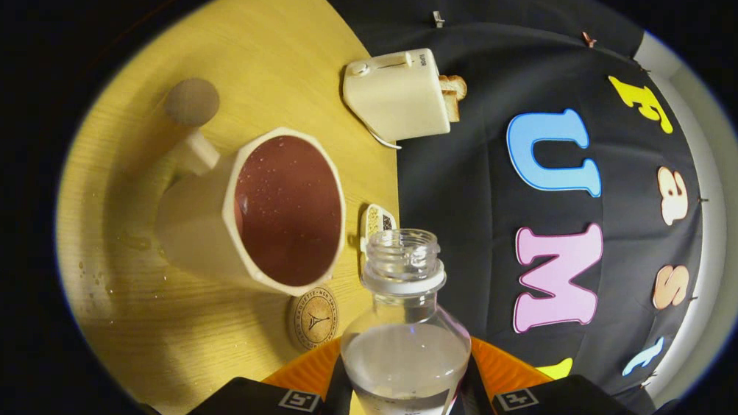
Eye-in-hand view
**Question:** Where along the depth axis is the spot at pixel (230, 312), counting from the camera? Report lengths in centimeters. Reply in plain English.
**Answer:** Looking through the camera, the spot at pixel (230, 312) is about 14.7 centimeters away.

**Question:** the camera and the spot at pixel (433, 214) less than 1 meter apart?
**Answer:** yes

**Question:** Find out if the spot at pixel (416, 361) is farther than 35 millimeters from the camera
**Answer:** yes

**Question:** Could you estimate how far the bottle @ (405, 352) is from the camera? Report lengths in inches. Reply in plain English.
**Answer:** The range from the camera to the bottle @ (405, 352) is 3.1 inches.

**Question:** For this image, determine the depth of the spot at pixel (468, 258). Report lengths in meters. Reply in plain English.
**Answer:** The distance between the lens and the spot at pixel (468, 258) is 0.594 meters.

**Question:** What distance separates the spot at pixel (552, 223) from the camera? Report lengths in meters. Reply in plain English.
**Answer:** The spot at pixel (552, 223) sits 0.519 meters from the camera.

